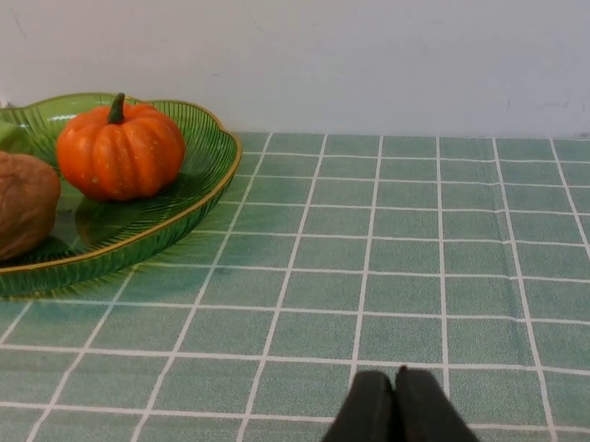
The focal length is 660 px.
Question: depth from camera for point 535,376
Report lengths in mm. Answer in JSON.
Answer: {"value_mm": 322}

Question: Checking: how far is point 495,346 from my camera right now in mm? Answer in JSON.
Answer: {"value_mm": 342}

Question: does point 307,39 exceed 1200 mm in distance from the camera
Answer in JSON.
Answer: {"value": false}

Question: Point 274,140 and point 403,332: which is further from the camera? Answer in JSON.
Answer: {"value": "point 274,140"}

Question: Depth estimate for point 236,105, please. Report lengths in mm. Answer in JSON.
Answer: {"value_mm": 583}

